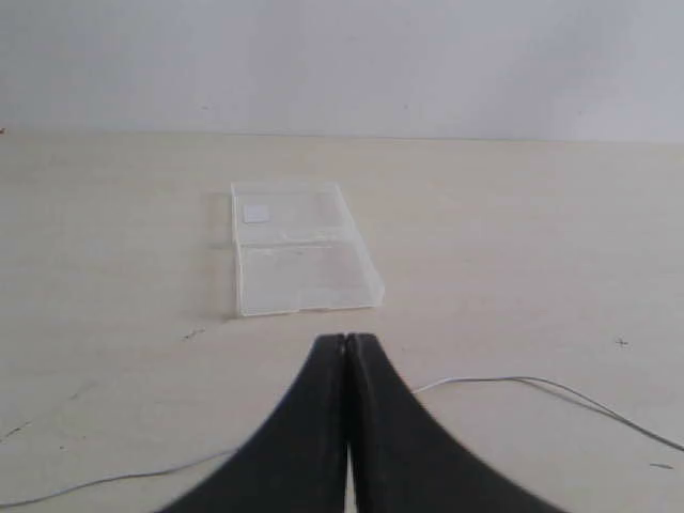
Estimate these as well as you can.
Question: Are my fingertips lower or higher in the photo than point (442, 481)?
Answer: Higher

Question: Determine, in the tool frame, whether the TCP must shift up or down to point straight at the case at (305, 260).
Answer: Down

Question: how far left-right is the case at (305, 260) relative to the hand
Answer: Left 32 mm

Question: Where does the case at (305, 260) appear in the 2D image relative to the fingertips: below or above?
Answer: Above

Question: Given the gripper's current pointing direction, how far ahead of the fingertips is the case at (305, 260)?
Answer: 321 mm

